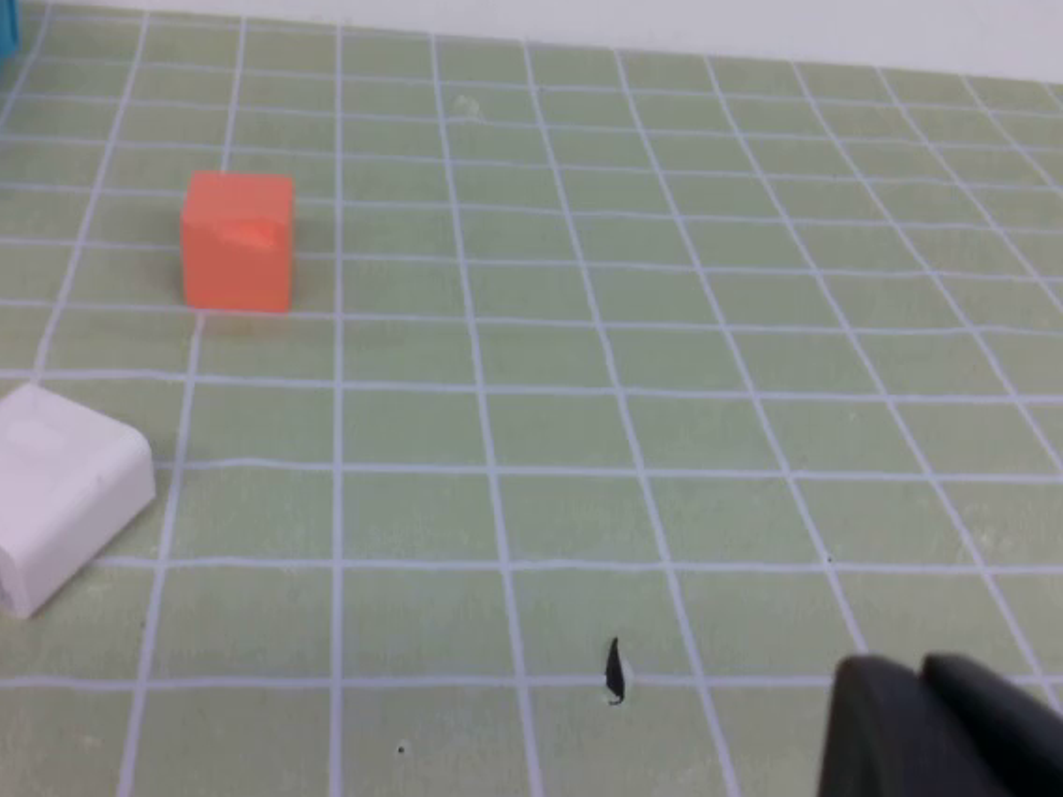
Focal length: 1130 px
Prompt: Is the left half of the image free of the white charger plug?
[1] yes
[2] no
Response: [2] no

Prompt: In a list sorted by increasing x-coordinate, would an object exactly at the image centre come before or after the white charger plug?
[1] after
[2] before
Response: [1] after

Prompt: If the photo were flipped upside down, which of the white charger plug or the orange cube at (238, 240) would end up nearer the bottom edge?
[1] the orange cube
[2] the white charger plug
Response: [1] the orange cube

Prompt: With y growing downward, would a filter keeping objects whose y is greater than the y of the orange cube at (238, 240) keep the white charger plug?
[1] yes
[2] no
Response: [1] yes

